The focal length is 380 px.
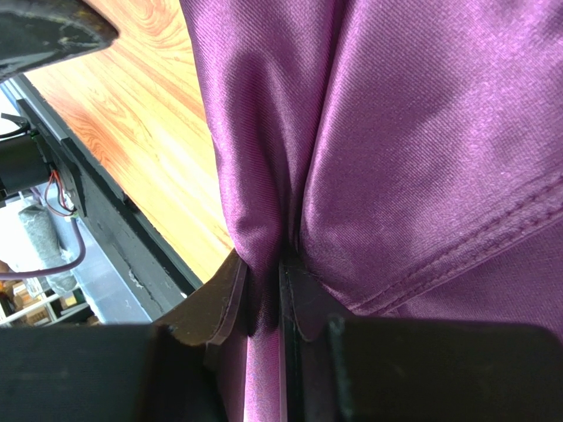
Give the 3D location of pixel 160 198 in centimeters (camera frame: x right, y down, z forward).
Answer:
(-8.0, -0.8, 24.7)

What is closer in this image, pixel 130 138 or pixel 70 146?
pixel 130 138

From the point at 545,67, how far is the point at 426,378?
0.215ft

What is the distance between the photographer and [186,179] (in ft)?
0.677

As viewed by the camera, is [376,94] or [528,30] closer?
[528,30]

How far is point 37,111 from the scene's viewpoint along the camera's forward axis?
1.486 feet

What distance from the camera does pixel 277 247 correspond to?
0.412 ft

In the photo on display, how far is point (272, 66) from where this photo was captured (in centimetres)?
9.8

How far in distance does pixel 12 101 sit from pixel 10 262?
56.2 centimetres

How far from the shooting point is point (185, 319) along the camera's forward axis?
77 mm

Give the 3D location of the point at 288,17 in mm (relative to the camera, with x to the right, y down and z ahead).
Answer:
(2, -47, 92)

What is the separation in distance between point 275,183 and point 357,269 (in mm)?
38

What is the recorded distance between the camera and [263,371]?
13.6 centimetres

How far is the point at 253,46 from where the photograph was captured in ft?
0.312

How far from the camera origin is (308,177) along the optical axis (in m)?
0.116

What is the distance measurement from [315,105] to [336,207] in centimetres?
3.1

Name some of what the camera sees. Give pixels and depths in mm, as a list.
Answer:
- napkin [465,132]: 85 mm

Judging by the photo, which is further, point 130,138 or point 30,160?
point 30,160
